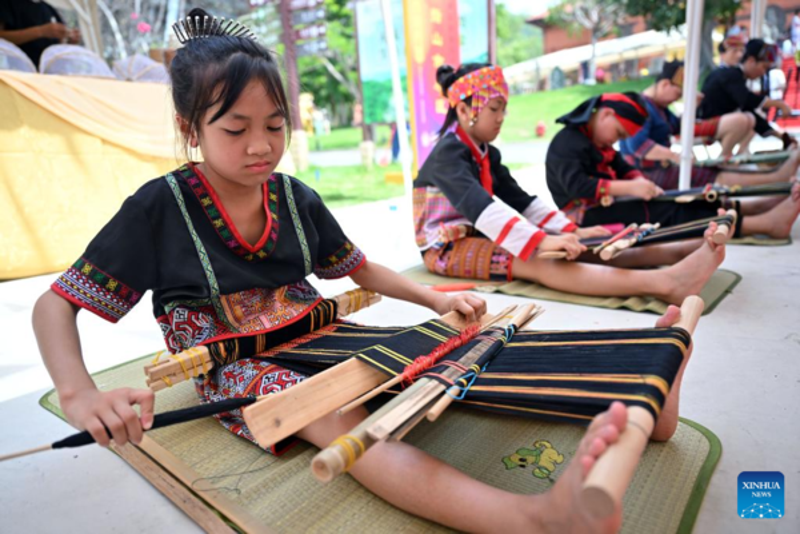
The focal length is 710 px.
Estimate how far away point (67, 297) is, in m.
0.951
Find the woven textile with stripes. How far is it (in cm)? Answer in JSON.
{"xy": [518, 365], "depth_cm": 94.7}
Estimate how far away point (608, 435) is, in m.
0.713
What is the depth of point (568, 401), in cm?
82.6
